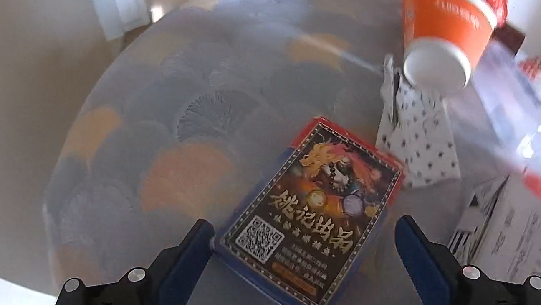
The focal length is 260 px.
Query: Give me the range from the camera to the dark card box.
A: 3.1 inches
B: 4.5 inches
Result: B: 4.5 inches
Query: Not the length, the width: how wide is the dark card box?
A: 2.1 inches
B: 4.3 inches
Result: A: 2.1 inches
